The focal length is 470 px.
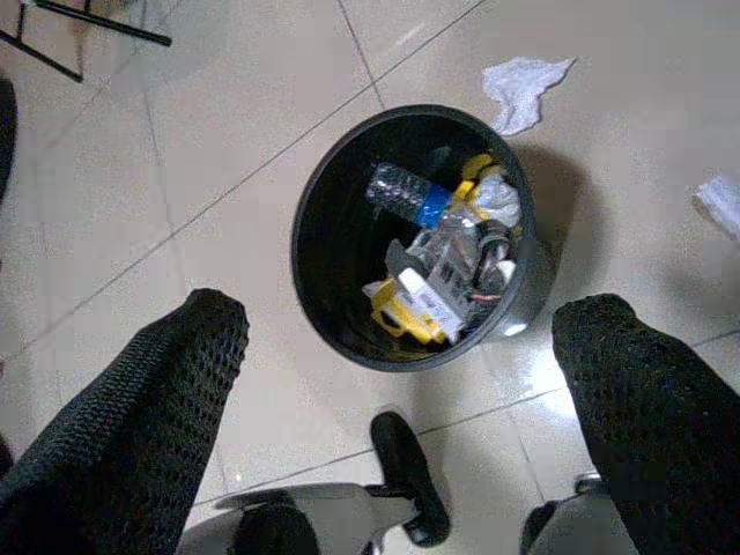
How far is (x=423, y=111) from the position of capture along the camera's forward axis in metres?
0.460

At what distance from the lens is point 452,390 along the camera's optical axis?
65.3 cm

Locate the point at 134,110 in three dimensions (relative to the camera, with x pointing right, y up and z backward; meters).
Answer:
(-0.588, 0.397, -1.166)

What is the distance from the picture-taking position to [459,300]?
466mm

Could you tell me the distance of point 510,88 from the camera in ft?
2.157

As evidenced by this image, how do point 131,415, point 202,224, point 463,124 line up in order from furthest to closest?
point 202,224 > point 463,124 > point 131,415

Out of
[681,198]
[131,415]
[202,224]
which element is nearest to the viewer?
[131,415]

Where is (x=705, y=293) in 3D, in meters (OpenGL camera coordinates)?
(0.378, -0.028, -0.519)

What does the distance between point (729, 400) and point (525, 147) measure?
2.081 feet

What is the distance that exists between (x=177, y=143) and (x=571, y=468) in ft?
3.257

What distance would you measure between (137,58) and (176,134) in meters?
0.302

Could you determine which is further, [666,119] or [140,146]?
[140,146]

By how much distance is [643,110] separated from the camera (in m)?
0.568

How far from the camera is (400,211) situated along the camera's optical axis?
542mm

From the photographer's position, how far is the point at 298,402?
790 millimetres

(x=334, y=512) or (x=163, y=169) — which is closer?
(x=334, y=512)

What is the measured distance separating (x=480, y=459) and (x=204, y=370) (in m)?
0.620

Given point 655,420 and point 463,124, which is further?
point 463,124

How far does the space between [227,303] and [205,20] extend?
1.152m

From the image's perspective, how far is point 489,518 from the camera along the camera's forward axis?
0.608 meters

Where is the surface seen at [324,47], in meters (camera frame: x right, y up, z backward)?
(-0.083, 0.406, -0.857)

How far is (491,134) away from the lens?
0.422 m

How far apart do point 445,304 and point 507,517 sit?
0.337 m
